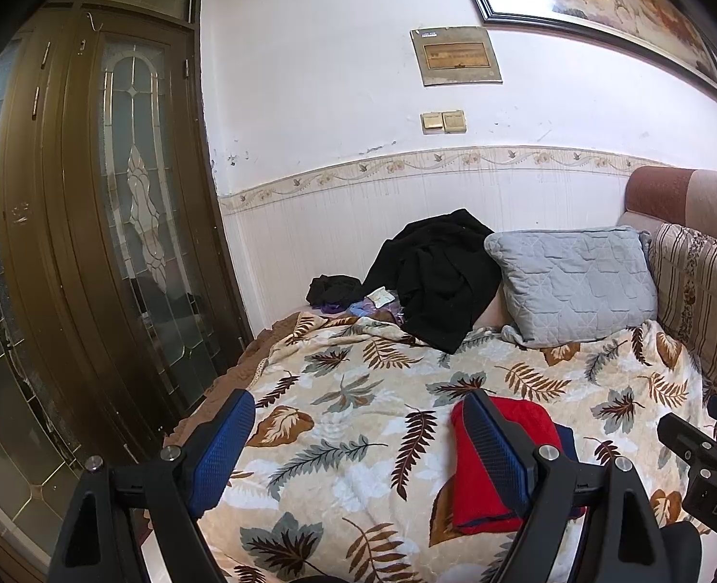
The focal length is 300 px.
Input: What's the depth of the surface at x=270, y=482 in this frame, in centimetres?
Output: I'd estimate 41.3 centimetres.
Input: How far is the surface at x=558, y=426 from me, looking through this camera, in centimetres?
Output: Around 38.8 centimetres.
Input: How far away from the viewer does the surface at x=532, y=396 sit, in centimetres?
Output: 53.8 centimetres.
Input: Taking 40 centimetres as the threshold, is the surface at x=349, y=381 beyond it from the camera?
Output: yes
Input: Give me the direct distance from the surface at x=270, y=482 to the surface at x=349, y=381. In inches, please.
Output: I'd say 13.0 inches.
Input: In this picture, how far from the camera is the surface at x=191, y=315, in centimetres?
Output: The depth is 108.9 centimetres.
